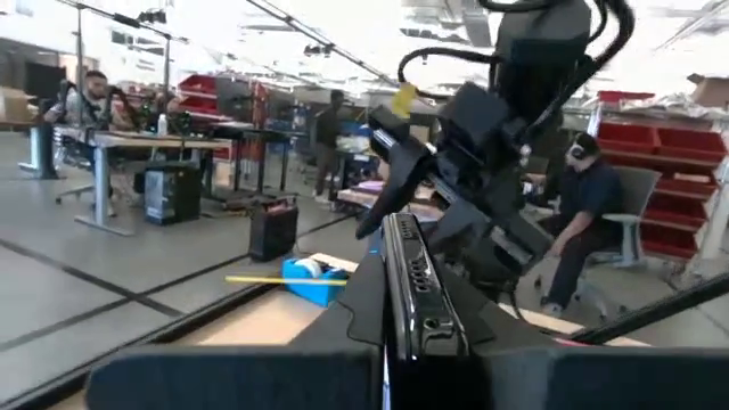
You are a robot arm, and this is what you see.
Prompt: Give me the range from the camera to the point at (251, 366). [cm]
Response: 3.5 centimeters

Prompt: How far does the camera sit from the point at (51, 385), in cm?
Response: 36.4 centimeters

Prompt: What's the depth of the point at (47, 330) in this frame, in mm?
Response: 1647 millimeters

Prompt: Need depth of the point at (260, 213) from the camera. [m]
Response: 2.723 meters

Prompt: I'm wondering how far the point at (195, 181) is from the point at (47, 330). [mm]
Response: 1926 millimeters

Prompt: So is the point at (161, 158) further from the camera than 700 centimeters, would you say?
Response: no

